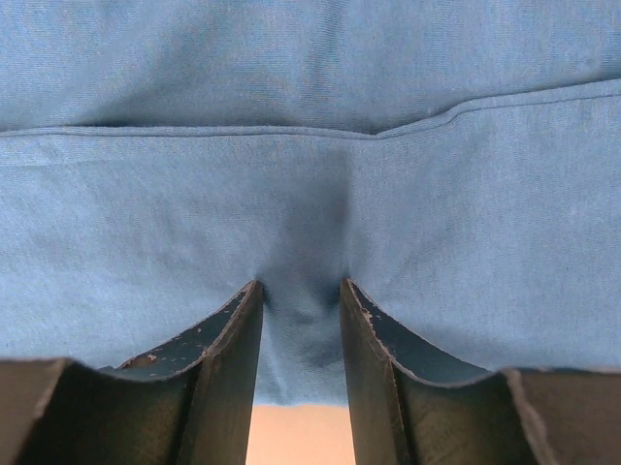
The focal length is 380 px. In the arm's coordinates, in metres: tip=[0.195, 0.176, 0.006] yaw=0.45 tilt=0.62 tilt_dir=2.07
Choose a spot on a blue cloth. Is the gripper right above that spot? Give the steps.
Blue cloth: pixel (421, 149)
Where the gripper would land: (300, 287)
Error right in the image ≈ 0.041 m
Error up in the image ≈ 0.053 m
Image right, in the arm's axes = (cos(yaw), sin(yaw)) = (cos(0.45), sin(0.45)) = (0.900, 0.435)
Image up, in the arm's axes = (-sin(yaw), cos(yaw)) = (-0.435, 0.900)
Move = error right · image right + error up · image up = 0.041 · (0.900, 0.435) + 0.053 · (-0.435, 0.900) = (0.014, 0.066) m
New position = tip + move = (0.195, 0.176) + (0.014, 0.066) = (0.209, 0.242) m
Length of the move = √(0.014² + 0.066²) = 0.067 m
Lined up (within 0.02 m)? 0.067 ≥ 0.02, so no
